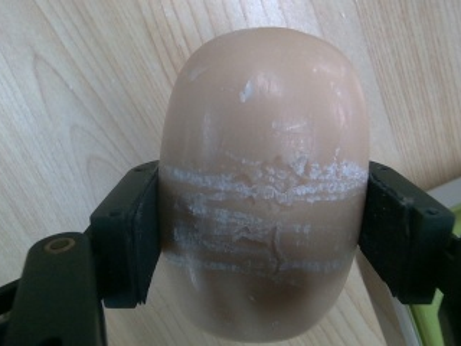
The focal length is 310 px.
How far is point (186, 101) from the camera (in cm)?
6.5
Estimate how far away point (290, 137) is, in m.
0.061
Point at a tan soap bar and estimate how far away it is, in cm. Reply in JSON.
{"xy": [264, 153], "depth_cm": 6.1}
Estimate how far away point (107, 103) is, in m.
0.130
